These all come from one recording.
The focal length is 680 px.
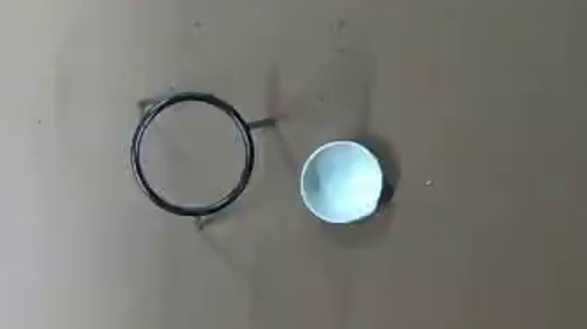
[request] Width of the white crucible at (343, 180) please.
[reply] About 6.8 cm
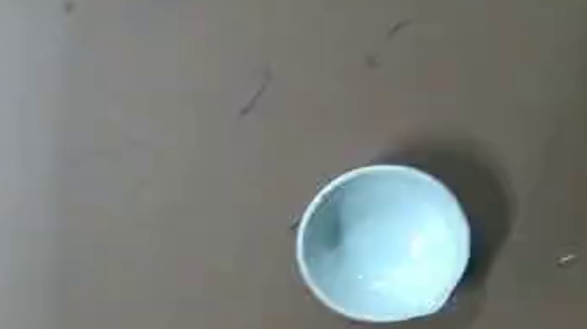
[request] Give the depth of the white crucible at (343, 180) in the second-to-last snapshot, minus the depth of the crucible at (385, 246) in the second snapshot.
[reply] 28.0 cm
